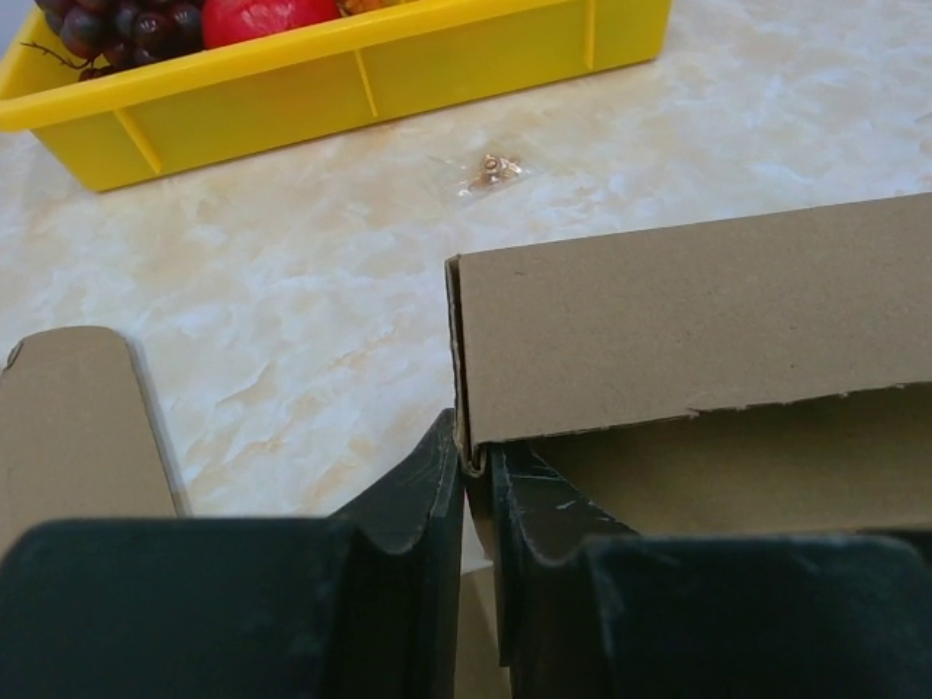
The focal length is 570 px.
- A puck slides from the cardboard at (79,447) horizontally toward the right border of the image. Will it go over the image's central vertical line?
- yes
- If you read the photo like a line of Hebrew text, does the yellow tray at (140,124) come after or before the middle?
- after
